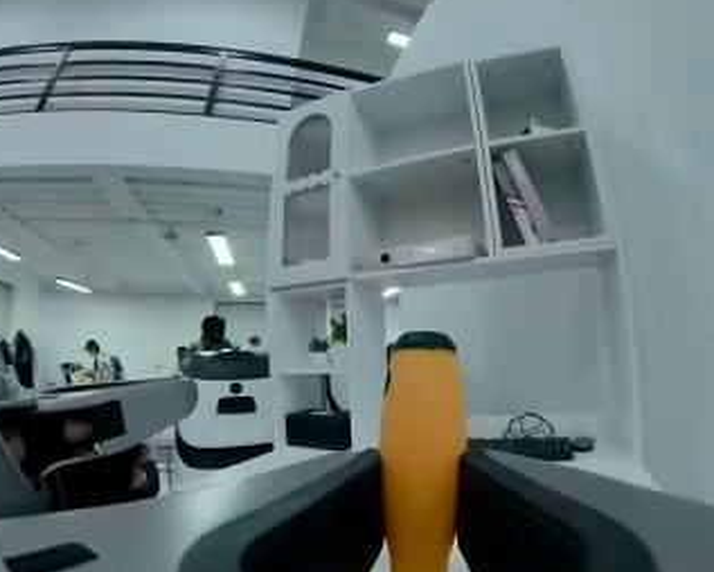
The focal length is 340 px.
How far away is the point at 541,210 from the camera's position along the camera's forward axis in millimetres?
738

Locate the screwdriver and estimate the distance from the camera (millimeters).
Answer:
[420,487], 95 millimeters

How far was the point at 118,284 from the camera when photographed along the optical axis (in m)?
5.164

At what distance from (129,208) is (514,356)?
363.1 centimetres

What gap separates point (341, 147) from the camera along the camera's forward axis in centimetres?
103.4

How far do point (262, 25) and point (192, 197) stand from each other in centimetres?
185.4

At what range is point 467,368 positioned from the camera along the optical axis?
159.6 cm

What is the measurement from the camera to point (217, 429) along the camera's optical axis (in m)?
1.401

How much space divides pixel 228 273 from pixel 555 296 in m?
4.584

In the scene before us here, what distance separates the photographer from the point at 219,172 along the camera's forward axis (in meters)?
2.443

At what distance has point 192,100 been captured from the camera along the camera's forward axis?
8.435 ft

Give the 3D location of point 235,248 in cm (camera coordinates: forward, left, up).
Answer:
(423.0, 151.1, 45.3)

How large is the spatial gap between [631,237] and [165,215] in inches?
155.62

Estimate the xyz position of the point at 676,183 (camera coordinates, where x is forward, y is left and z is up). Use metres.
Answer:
(0.649, -0.852, 0.287)

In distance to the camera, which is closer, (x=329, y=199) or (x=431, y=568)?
(x=431, y=568)

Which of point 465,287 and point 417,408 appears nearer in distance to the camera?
point 417,408

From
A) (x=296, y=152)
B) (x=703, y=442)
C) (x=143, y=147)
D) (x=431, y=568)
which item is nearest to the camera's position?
(x=431, y=568)

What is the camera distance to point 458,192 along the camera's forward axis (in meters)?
1.069
